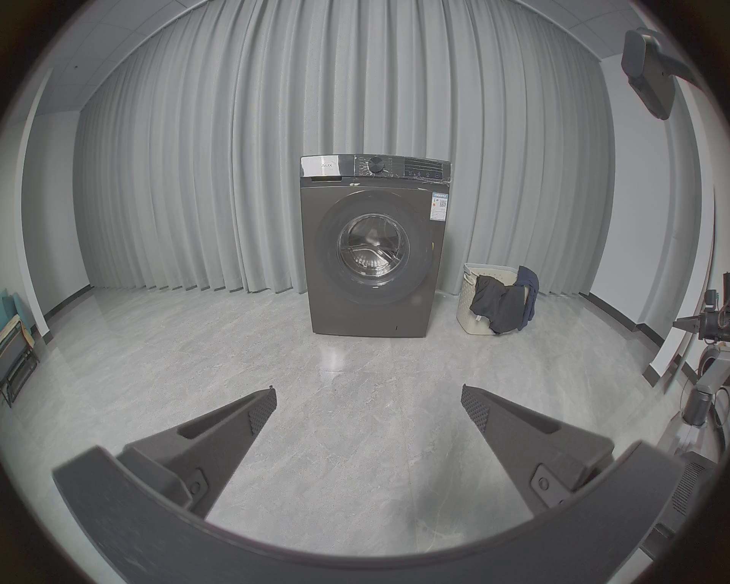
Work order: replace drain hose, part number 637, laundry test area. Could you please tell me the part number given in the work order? 637
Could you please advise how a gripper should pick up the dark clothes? Pinch a loose fold of the fabric and lift it slowly so the basket doesn't tip over.
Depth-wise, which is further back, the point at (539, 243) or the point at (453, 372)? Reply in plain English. The point at (539, 243) is the more distant one.
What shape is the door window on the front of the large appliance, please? Round
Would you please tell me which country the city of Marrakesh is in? Morocco
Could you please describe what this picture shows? A wide-angle view from a gripper shows a dark washing machine in front of grey curtains, with a basket of dark clothes beside it on a pale floor.
